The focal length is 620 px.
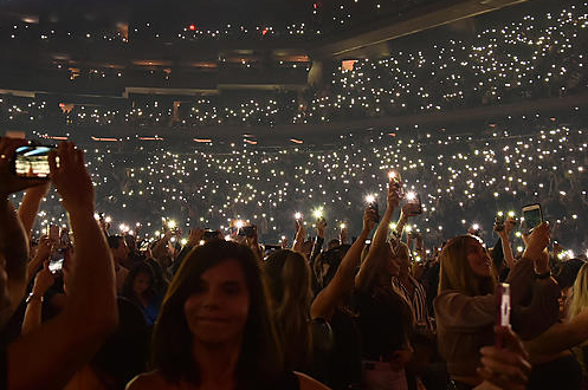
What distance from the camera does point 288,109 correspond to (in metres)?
30.3

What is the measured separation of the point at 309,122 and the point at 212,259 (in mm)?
26751

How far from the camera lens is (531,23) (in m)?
23.1

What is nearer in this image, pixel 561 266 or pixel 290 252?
pixel 290 252

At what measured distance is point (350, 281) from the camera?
455 centimetres

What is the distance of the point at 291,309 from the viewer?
3.72m

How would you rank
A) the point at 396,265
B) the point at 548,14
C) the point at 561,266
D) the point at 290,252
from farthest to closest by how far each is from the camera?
1. the point at 548,14
2. the point at 561,266
3. the point at 396,265
4. the point at 290,252

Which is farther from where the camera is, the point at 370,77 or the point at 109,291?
the point at 370,77

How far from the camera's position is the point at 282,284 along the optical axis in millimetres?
3857

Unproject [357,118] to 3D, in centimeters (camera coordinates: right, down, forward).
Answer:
(270, -338, 2726)

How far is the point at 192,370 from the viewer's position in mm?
2100

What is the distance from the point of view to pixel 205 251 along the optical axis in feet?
7.42

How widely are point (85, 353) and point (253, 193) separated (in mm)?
29316

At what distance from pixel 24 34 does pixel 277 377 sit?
1232 inches

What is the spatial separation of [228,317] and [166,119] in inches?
1173

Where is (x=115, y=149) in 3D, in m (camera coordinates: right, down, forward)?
(-9.41, -2.38, 31.35)

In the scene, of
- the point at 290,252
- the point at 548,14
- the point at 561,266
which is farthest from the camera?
the point at 548,14

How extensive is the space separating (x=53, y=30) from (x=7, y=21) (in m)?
2.36

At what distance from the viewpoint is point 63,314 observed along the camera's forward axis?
5.55 ft

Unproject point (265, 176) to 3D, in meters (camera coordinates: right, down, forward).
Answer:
(-1.51, -0.96, 31.05)

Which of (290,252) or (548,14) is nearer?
(290,252)

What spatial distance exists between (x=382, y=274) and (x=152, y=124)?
1057 inches

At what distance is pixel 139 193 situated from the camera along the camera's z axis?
3166 centimetres
